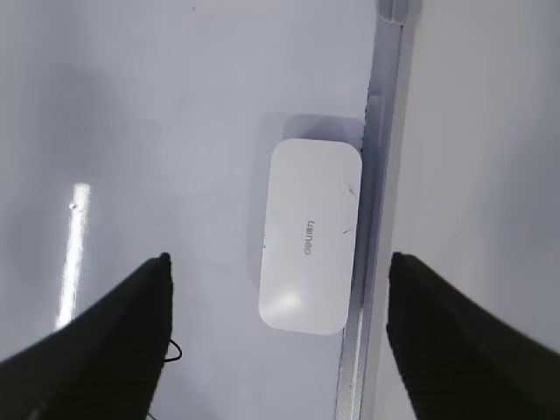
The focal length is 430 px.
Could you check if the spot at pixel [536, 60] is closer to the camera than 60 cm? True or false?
True.

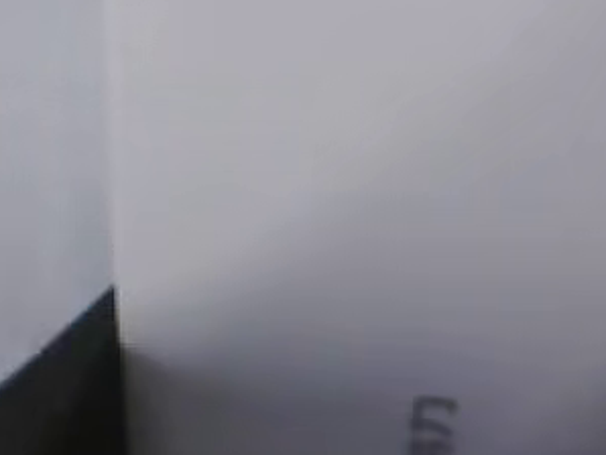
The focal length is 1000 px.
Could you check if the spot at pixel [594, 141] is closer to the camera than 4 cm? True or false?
False.

